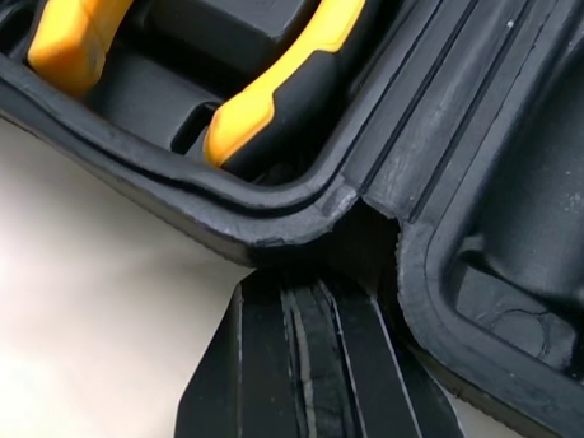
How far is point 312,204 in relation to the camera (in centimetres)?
7.2

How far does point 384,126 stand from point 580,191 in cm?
5.9

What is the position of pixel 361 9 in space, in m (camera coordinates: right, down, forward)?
(0.012, -0.037, 0.092)

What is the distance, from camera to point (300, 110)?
3.40 inches

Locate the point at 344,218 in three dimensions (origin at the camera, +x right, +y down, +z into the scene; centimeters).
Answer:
(0.7, 0.0, 7.2)

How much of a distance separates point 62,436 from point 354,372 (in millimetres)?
65

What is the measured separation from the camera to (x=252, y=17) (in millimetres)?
95

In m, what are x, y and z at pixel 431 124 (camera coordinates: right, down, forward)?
(0.022, -0.015, 0.081)

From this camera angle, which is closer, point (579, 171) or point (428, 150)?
point (428, 150)

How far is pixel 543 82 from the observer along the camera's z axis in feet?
0.286

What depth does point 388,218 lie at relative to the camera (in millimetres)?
72

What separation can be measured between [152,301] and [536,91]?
0.264 ft

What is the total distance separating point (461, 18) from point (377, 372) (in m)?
0.062

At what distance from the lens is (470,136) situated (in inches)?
3.20

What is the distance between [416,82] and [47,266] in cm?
8.1

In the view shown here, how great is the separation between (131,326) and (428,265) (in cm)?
6.1

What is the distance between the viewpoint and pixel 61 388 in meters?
0.096

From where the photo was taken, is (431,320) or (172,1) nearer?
(431,320)

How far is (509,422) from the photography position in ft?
0.237

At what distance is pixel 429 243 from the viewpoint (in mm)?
72
